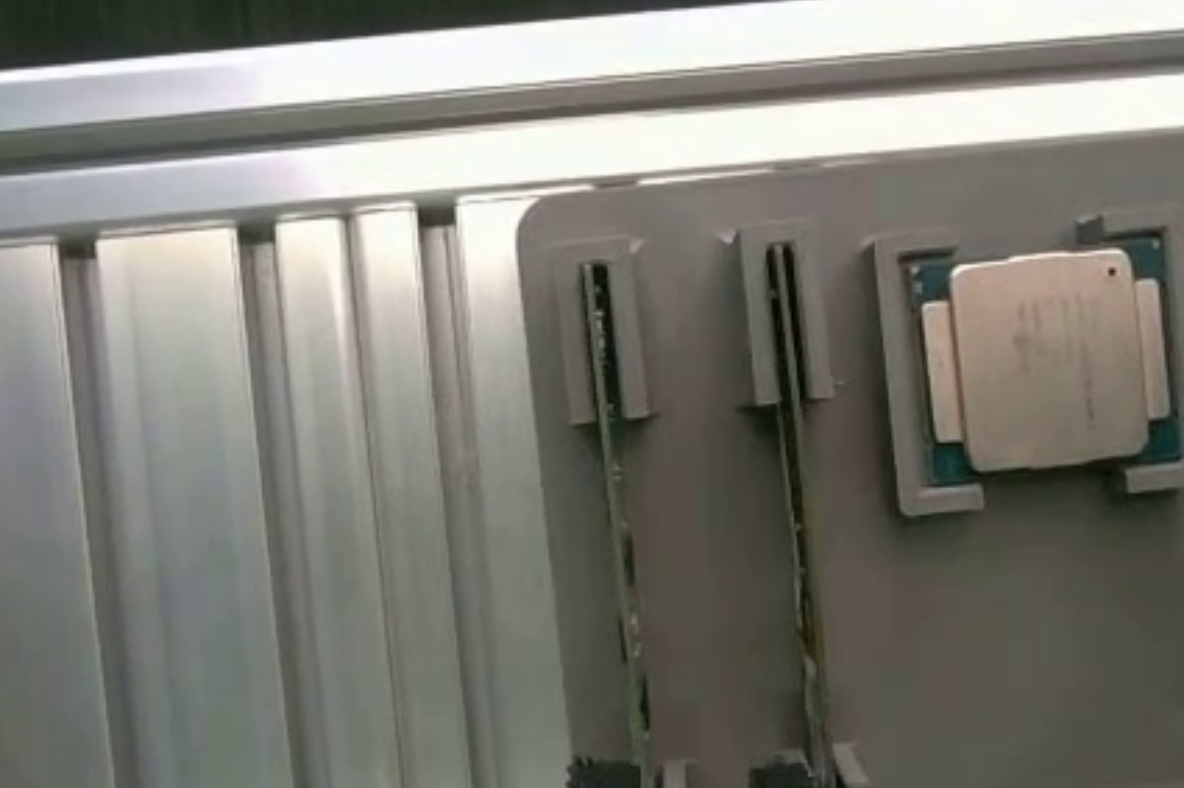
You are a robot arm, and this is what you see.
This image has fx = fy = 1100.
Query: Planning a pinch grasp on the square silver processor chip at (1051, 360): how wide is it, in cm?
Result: 3.7 cm
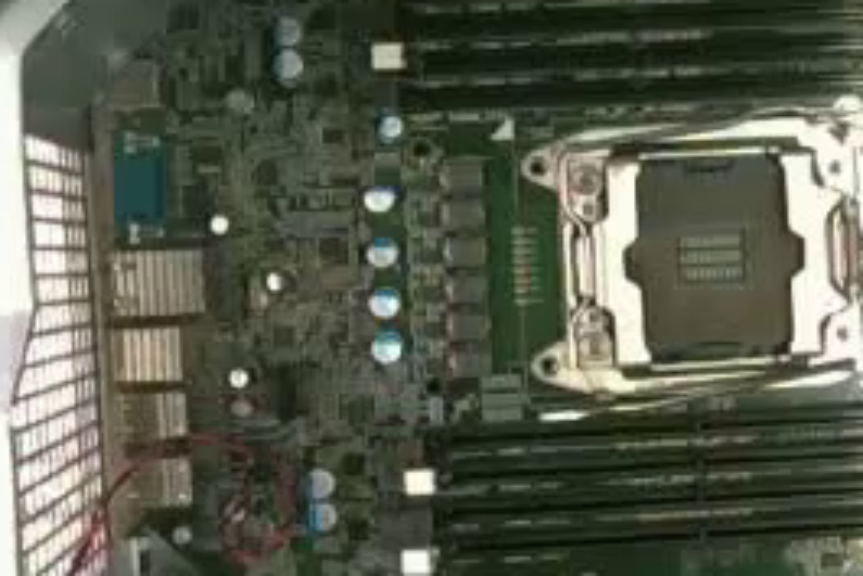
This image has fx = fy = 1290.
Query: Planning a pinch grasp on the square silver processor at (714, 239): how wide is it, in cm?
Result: 8.3 cm
